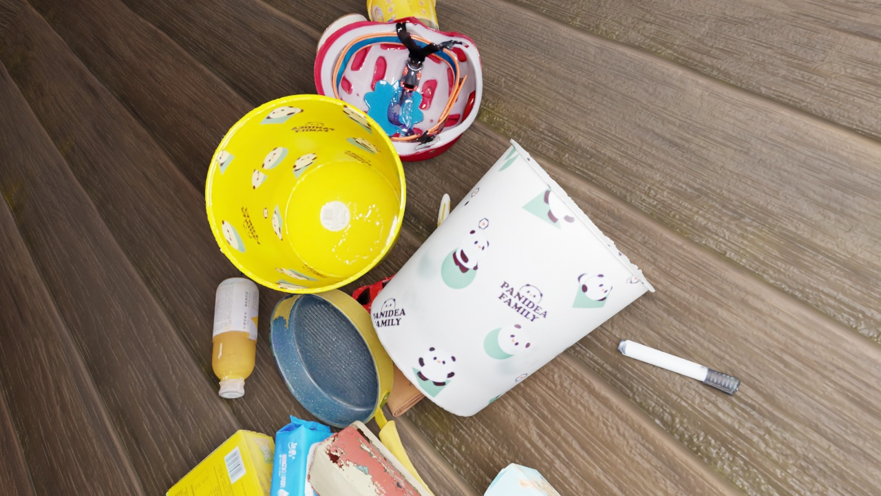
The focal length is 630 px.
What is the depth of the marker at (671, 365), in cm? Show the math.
Edges: (619, 343), (738, 388)
Real size across the line of sight ~ 13.9 cm
Size in pixels = sqrt((738 - 619)**2 + (388 - 343)**2) = 127 px
Depth = focal length * real size / size in pixels = 630 * 13.9 / 127 = 69.0 cm
